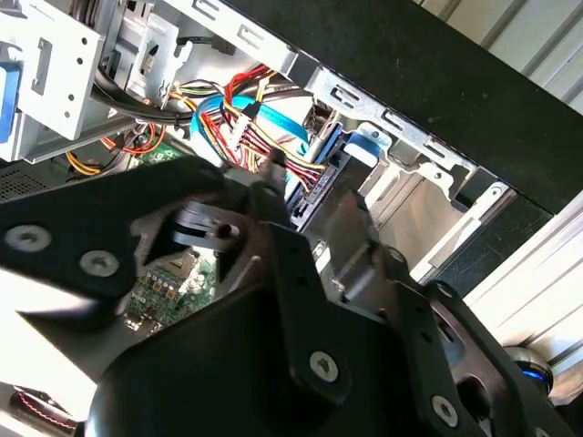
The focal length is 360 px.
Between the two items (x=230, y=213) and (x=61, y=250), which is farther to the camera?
(x=230, y=213)

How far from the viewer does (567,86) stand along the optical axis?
0.280m

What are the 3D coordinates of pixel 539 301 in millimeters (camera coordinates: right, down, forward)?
(254, 87, 363)

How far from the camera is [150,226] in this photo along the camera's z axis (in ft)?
0.290

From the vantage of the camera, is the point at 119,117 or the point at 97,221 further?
the point at 119,117

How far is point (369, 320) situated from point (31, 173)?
389 mm

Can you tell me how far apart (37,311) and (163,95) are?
0.818ft

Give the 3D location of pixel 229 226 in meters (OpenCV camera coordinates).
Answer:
(-0.019, 0.003, 0.110)

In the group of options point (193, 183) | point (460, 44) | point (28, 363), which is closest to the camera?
point (28, 363)

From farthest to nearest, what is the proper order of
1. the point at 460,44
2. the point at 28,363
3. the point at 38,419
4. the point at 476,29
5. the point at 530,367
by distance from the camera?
the point at 530,367
the point at 38,419
the point at 476,29
the point at 460,44
the point at 28,363

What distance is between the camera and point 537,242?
1.108ft

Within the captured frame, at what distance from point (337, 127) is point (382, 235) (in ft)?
0.596

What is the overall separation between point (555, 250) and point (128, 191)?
15.18 inches

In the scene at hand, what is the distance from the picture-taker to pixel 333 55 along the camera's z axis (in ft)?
0.464

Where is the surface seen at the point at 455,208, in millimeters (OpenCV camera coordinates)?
(76, -4, 164)

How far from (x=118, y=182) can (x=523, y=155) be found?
0.149 m

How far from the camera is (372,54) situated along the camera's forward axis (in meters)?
0.139

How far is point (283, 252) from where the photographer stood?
88 millimetres

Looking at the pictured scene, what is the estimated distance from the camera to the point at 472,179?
15.8cm

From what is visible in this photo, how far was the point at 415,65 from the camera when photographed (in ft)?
0.452

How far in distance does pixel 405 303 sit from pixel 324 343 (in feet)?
0.120

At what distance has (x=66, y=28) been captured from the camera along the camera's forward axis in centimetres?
16.7

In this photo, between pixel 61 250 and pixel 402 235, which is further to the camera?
pixel 402 235
